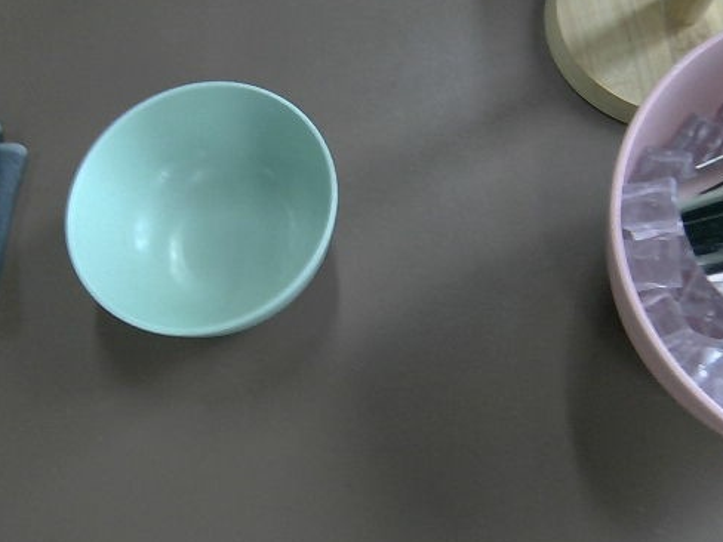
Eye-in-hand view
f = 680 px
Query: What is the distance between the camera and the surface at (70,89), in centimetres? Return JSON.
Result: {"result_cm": 44.6}
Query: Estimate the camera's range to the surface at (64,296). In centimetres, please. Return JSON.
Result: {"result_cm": 39.5}
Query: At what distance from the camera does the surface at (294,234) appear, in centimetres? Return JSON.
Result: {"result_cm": 38.2}
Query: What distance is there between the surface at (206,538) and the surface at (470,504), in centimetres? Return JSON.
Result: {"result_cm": 13.4}
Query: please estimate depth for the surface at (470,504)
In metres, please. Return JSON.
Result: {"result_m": 0.331}
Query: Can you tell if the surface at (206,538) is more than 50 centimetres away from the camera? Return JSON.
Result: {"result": false}
